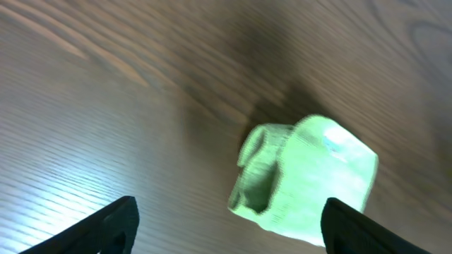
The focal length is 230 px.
Prompt: Is the separation between the lime-green cloth at column 306, row 162 and the tool tip below 26 cm?
A: No B: Yes
Response: B

